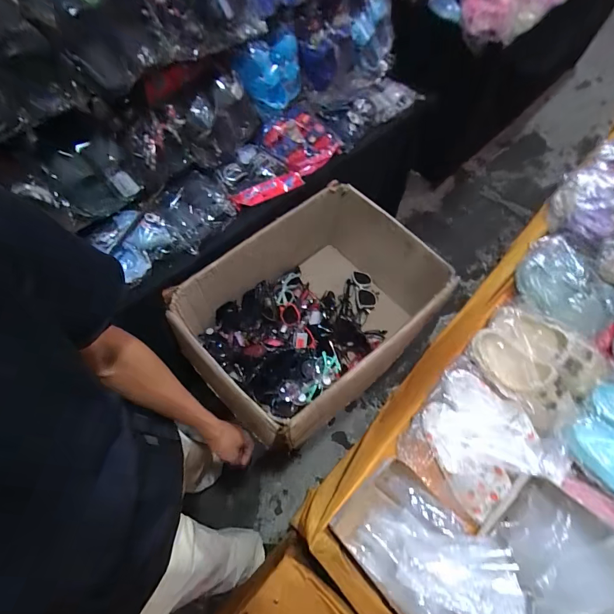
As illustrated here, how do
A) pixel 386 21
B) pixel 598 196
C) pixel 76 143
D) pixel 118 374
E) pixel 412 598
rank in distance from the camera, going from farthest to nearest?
pixel 386 21, pixel 598 196, pixel 76 143, pixel 412 598, pixel 118 374

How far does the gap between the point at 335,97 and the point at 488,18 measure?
0.68 m

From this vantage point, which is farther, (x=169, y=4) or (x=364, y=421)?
(x=364, y=421)

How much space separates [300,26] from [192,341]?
0.78 m

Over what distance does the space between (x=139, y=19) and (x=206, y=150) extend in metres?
0.30

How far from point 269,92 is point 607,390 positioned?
98.4cm

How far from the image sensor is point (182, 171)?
0.87 metres

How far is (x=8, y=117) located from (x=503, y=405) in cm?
99.0

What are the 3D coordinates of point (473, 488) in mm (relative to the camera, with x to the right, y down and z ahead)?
(286, 312, 619)

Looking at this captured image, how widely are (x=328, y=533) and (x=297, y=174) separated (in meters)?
0.82

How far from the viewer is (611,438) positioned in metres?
0.63

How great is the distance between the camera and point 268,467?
1.32 metres

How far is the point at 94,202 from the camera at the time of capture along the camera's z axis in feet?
2.59

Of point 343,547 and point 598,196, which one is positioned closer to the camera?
point 343,547

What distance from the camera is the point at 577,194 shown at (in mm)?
865

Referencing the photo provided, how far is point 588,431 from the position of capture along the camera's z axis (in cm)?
65.2

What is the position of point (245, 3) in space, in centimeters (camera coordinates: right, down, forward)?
(-12.0, -59.1, 70.0)

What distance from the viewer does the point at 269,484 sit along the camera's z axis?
1.29 meters

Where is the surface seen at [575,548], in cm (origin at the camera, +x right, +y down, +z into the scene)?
(36.5, 32.9, 48.9)

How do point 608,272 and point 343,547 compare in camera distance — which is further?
point 608,272

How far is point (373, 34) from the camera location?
0.99 meters

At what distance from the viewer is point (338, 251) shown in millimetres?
1084

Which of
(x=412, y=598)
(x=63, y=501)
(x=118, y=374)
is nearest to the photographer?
(x=63, y=501)
